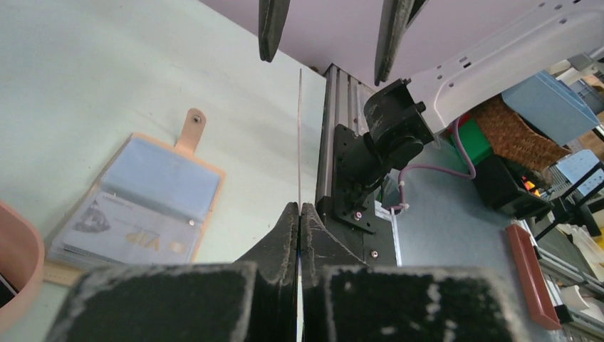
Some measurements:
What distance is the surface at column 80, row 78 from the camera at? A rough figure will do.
approximately 0.32 m
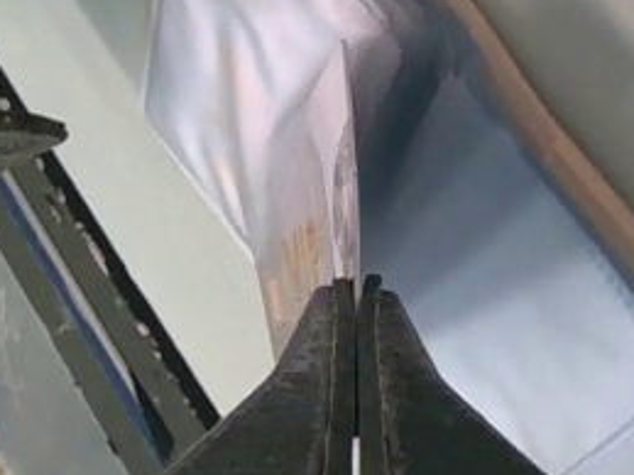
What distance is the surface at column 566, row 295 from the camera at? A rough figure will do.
approximately 0.16 m
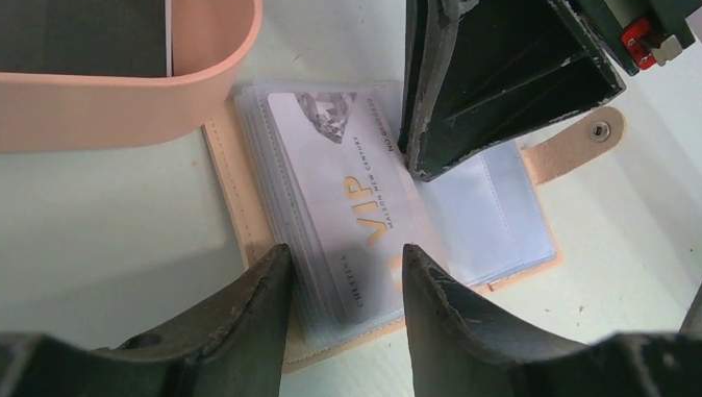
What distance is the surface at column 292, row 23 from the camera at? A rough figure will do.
approximately 0.20 m
